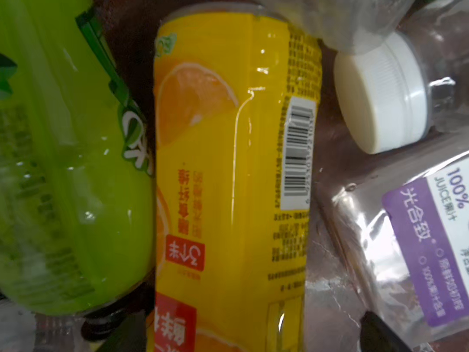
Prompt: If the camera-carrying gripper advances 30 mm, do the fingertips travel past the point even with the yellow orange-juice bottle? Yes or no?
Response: yes

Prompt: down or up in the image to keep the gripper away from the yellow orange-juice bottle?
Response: down

